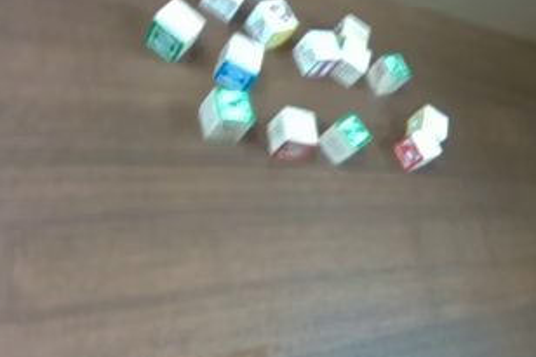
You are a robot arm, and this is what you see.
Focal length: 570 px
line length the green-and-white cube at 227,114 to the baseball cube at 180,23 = 8.1cm
